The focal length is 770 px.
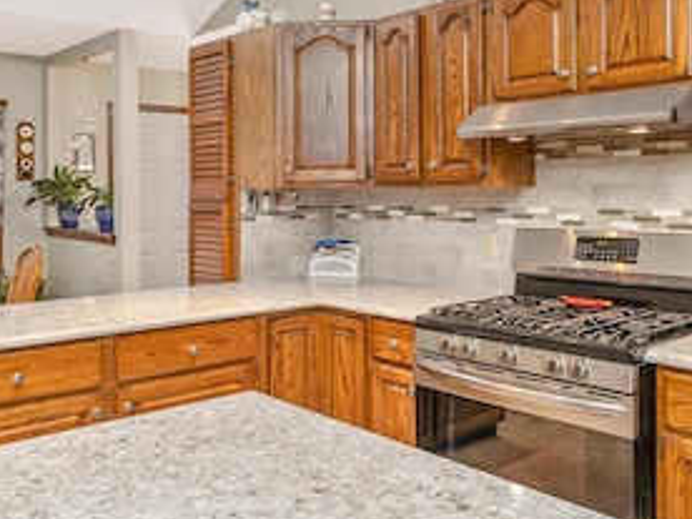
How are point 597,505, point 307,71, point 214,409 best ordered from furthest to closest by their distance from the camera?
point 307,71 > point 597,505 > point 214,409

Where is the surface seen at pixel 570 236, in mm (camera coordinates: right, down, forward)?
(868, -98, 3071)

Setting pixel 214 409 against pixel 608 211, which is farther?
pixel 608 211

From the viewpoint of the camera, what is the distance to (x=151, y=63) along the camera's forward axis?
5.80 metres

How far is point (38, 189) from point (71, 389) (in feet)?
12.3

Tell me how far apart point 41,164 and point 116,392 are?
12.9ft

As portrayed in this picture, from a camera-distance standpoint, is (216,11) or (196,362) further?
(216,11)

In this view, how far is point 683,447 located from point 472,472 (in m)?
1.21

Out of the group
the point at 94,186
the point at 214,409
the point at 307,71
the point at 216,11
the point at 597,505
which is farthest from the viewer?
the point at 94,186

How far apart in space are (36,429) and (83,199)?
358cm

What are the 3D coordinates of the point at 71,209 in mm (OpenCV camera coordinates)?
(-2097, -389, 5721)

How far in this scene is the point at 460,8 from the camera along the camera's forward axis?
302 centimetres

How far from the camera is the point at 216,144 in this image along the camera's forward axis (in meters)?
3.74

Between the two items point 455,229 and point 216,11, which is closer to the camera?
point 455,229

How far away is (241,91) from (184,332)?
135 centimetres

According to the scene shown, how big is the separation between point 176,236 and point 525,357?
4.15 meters

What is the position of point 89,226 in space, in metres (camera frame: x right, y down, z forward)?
(-1.90, -0.25, 5.55)

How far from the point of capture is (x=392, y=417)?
2948 millimetres

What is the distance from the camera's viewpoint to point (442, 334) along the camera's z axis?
8.91 feet

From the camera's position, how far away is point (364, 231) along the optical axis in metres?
3.92

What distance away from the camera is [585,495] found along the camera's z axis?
7.78ft

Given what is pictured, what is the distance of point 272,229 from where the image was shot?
3891 millimetres

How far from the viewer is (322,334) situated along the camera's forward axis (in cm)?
319
